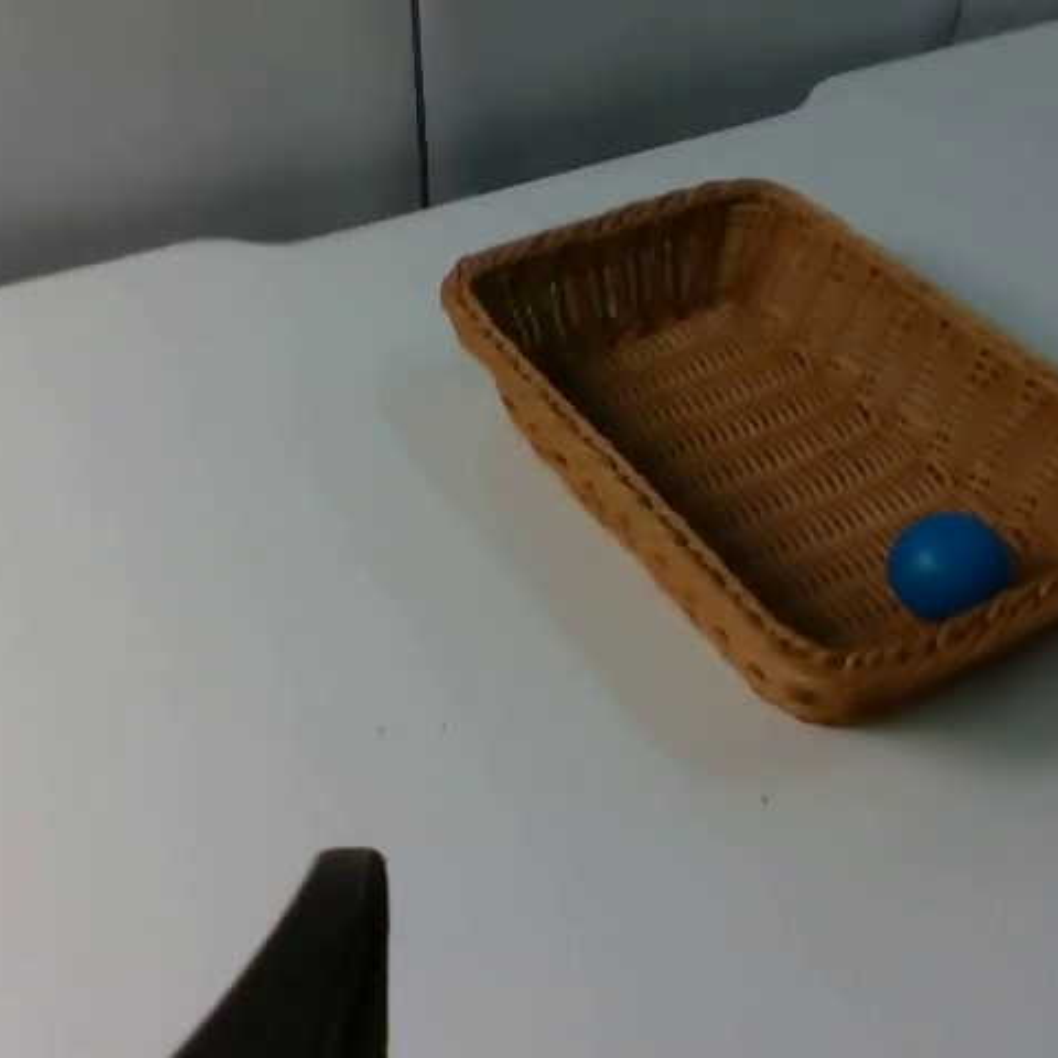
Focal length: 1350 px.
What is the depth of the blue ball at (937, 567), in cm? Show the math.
True size ≈ 4.1 cm
Edge pixels: (893, 590), (999, 537)
Size in the image = √((999 − 893)² + (590 − 537)²) = 119 px
Distance from the camera = focal length × true size / size in the image = 1350 × 4.1 / 119 = 46.5 cm
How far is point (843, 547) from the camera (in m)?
0.547
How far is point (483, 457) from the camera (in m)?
0.614
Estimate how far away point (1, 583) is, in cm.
56.9
